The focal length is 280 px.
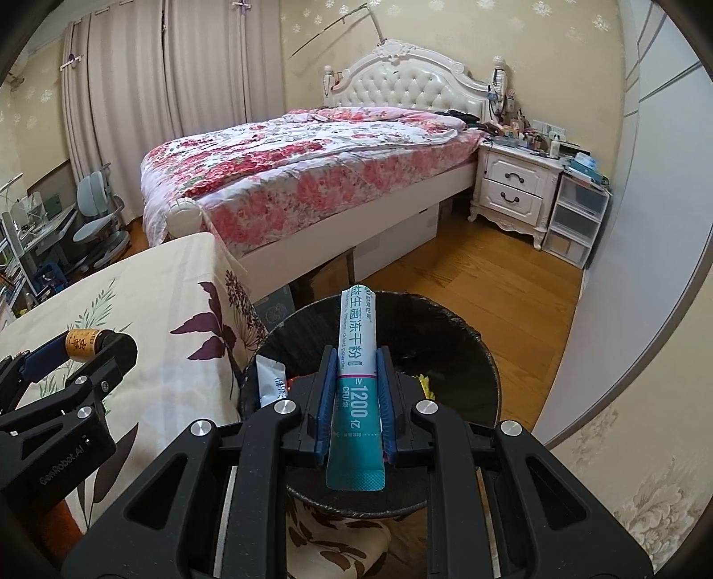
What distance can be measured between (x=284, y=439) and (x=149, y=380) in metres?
0.204

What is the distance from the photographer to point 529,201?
133.5 cm

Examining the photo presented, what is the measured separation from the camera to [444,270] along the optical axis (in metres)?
1.324

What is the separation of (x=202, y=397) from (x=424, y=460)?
0.187 meters

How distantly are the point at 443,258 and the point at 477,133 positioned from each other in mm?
834

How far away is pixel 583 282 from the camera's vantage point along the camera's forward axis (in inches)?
46.29

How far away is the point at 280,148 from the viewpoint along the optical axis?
2.636ft

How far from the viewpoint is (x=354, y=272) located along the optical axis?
1211mm

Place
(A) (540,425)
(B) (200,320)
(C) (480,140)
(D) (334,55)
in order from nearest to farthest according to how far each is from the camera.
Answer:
(B) (200,320) < (A) (540,425) < (C) (480,140) < (D) (334,55)

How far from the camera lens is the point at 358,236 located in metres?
1.051

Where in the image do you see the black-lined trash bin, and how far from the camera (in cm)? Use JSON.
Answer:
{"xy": [464, 339], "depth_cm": 30.6}

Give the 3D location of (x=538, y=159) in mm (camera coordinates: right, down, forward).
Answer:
(1012, -717, 1173)

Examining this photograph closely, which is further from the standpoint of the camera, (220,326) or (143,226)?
(143,226)

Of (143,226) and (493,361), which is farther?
(143,226)

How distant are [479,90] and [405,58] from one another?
0.714 m

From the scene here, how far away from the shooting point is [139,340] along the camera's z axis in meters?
0.215

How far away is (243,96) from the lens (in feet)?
7.482

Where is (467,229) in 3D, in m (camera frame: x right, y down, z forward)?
(0.699, -0.372, 1.637)
